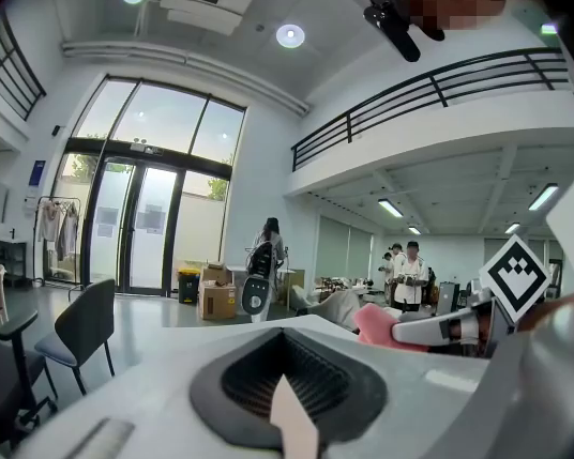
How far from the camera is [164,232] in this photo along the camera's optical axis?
231.8cm

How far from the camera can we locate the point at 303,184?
114.18 inches

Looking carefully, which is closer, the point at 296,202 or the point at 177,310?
the point at 177,310

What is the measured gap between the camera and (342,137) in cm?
257.1

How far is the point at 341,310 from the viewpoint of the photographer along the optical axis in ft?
3.732

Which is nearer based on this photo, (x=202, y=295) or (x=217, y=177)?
(x=202, y=295)

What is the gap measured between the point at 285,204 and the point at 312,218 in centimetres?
78.6

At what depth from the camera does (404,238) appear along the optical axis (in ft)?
16.466

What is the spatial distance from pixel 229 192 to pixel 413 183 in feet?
10.746

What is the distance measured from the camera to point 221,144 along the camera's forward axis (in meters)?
2.944

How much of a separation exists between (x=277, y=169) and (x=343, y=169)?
1.515 m

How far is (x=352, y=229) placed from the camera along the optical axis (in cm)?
471.7

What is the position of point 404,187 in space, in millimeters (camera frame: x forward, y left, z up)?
(2657, -2160, 817)

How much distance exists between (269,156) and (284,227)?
1.502 meters

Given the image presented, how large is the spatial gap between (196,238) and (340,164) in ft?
8.590

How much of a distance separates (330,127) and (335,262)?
10.490ft

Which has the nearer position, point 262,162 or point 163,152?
point 163,152

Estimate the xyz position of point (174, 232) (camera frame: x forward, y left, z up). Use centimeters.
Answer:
(238.5, 189.0, -1.5)

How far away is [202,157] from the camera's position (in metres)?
2.714

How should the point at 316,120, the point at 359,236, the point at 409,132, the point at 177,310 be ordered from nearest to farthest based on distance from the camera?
the point at 409,132 → the point at 177,310 → the point at 316,120 → the point at 359,236

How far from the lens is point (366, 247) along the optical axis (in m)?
5.079

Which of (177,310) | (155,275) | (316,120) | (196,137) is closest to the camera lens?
(177,310)

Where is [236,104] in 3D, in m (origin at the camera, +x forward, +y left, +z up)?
(3.084, 1.075, 2.798)
